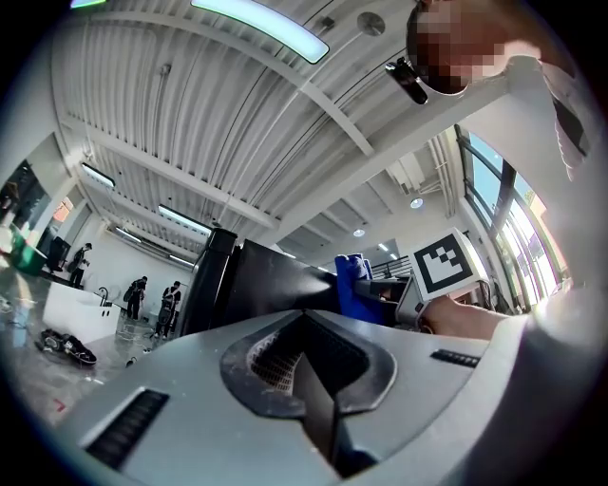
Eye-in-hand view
the spot at pixel <377, 242> rearward offset from the spot at pixel <231, 129>: 4.4 metres
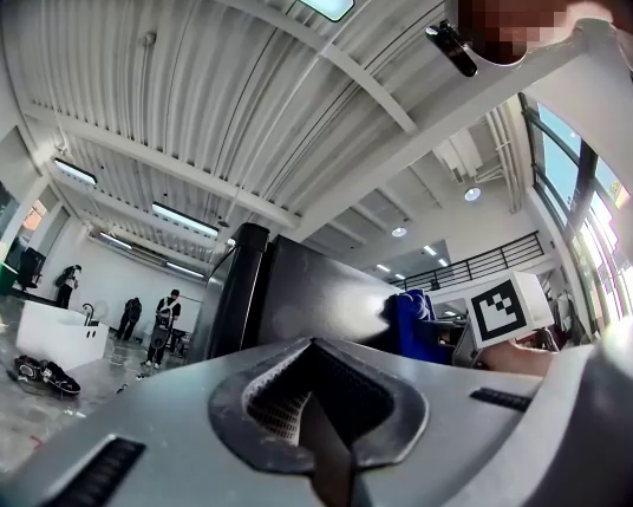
the spot at pixel <152, 226> rearward offset from the spot at pixel <314, 154>: 1.2 metres
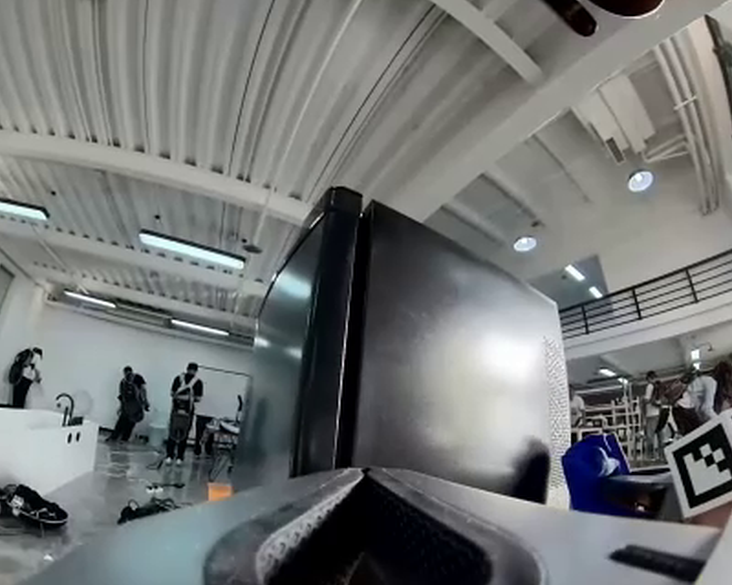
the spot at pixel <608, 350> rearward offset from the spot at pixel <409, 81>: 3.2 metres
